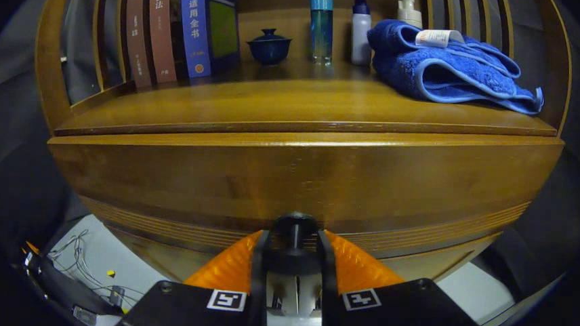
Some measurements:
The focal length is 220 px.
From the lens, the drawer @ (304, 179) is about 0.11m away.
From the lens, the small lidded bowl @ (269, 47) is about 0.29m away.
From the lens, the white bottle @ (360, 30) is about 0.28m away.
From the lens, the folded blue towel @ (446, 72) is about 0.14m away.
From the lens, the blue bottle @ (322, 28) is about 0.29m away.
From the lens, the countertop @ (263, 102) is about 0.15m away.
